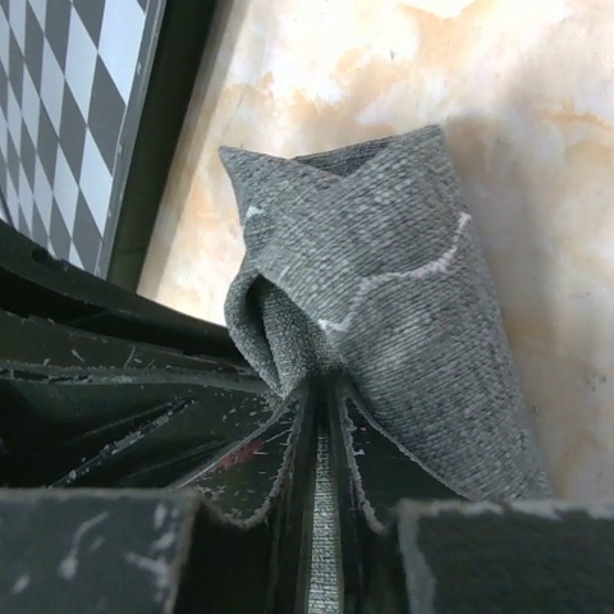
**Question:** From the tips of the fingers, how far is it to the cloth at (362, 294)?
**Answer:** 46mm in a straight line.

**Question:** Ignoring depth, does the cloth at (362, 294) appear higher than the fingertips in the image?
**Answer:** Yes.

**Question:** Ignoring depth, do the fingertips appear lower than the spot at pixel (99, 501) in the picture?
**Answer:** No.

